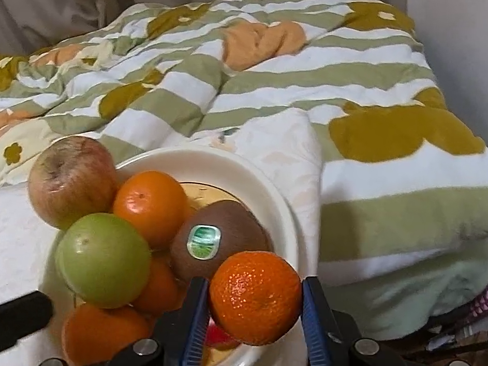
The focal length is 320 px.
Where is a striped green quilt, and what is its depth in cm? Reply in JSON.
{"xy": [411, 186], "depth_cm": 35.0}
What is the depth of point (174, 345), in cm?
7.7
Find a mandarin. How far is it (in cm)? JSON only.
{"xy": [256, 289], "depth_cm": 11.0}
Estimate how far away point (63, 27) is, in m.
1.060
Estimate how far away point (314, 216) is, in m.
0.223
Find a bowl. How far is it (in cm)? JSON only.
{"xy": [204, 167], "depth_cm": 25.4}
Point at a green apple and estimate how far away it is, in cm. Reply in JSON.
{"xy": [103, 259], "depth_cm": 14.7}
